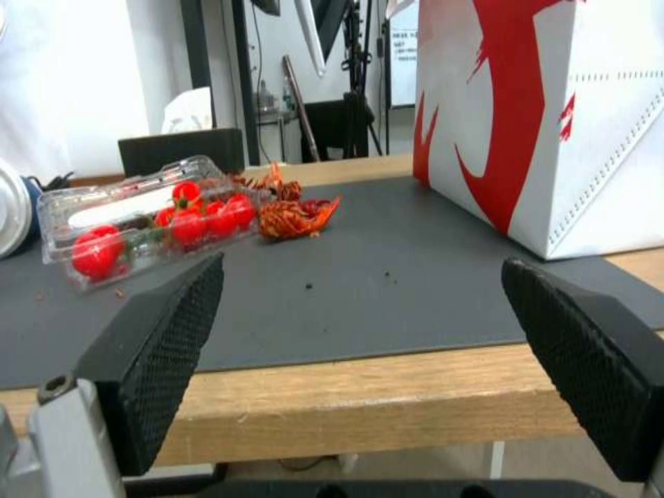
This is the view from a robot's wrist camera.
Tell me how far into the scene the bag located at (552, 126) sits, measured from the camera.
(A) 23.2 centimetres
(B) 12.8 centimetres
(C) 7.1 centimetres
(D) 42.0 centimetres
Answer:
(A) 23.2 centimetres
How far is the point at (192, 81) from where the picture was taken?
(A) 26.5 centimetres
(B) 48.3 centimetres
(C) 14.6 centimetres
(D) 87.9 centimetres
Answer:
(D) 87.9 centimetres
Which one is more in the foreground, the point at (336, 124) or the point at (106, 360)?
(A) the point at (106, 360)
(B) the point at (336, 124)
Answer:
(A) the point at (106, 360)
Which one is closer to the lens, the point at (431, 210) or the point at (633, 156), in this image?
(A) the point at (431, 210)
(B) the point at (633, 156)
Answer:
(B) the point at (633, 156)
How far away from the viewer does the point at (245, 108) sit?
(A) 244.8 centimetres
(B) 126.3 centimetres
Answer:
(B) 126.3 centimetres
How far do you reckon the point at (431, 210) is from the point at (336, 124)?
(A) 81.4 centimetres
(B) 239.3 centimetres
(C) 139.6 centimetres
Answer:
(B) 239.3 centimetres
